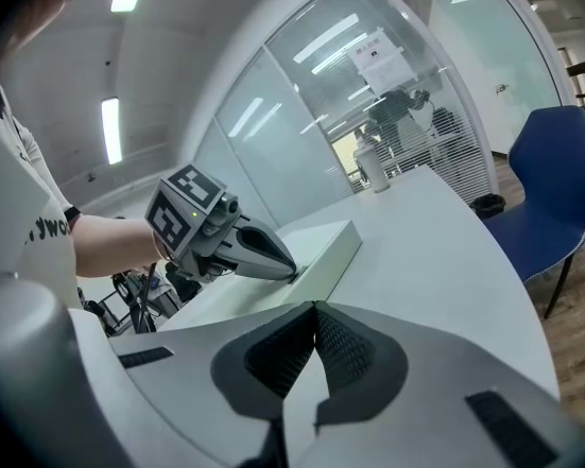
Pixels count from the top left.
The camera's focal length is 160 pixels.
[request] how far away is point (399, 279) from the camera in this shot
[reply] 165 mm.
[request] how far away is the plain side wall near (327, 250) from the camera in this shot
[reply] 244 mm.
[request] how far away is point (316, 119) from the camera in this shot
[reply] 1119 mm.
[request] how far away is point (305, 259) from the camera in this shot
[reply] 249 mm.
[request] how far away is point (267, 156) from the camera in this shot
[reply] 1587 mm.
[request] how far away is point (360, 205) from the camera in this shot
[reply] 539 mm.
